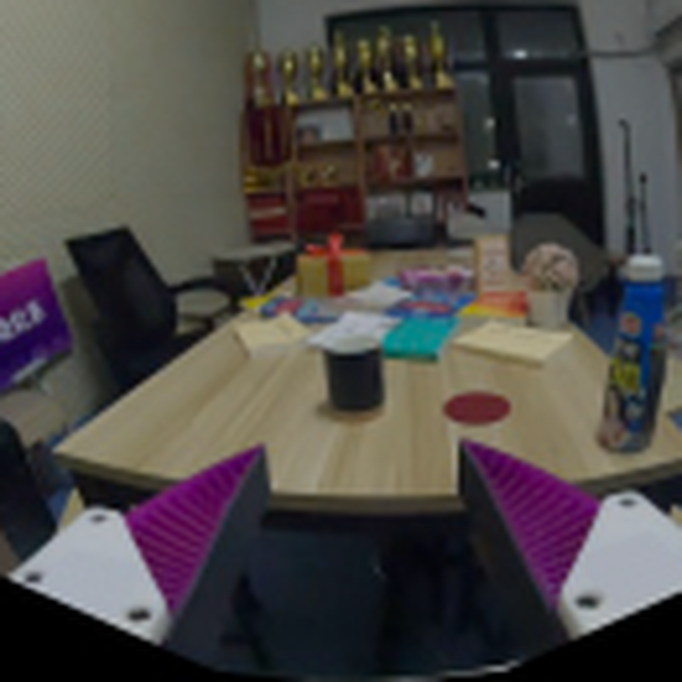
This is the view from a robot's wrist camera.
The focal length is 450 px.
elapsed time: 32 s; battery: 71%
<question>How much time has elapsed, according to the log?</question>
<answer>The elapsed time is 32 s.</answer>
<question>Let me know the depth of the dark cup seen at column 351, row 372. Give it in metres. Answer in JSON.</question>
<answer>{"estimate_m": 0.59}</answer>
<question>Can you estimate how far the dark cup seen at column 351, row 372 is from the tall bottle seen at column 627, row 377? Give it in metres. Answer in JSON.</question>
<answer>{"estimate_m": 0.34}</answer>
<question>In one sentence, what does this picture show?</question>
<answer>A two-jawed gripper faces a wooden table scattered with papers and various objects, in a room with a shelf of trophies at the back.</answer>
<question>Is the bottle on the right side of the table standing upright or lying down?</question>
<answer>The bottle is standing upright.</answer>
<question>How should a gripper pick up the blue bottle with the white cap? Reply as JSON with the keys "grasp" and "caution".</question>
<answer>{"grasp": "close the jaws around the sides of the body and lift straight up", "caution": "grip gently and keep it upright so it does not tip or get squashed"}</answer>
<question>what depth is the tall bottle seen at column 627, row 377 at
Give it in metres. Answer in JSON.</question>
<answer>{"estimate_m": 0.41}</answer>
